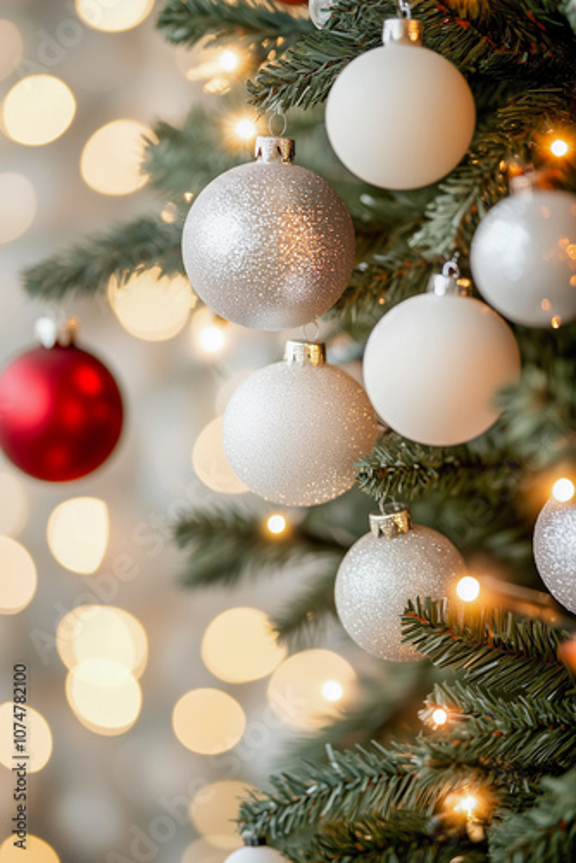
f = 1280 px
deeper object, the pine branch at pixel (240, 546) vs the glittery silver ornament at pixel (269, 242) = The pine branch.
the glittery silver ornament at pixel (269, 242) grip opening = 7.3 cm.
